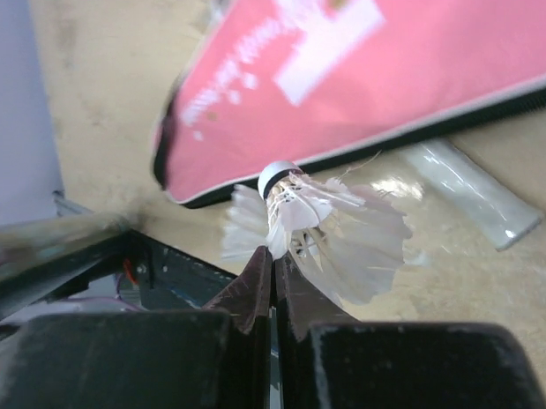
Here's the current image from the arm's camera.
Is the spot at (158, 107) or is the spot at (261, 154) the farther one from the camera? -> The spot at (158, 107)
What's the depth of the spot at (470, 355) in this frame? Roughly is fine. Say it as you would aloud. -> Three centimetres
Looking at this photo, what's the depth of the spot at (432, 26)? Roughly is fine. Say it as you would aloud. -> Eighteen centimetres
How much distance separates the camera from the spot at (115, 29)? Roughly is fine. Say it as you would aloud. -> Forty-six centimetres
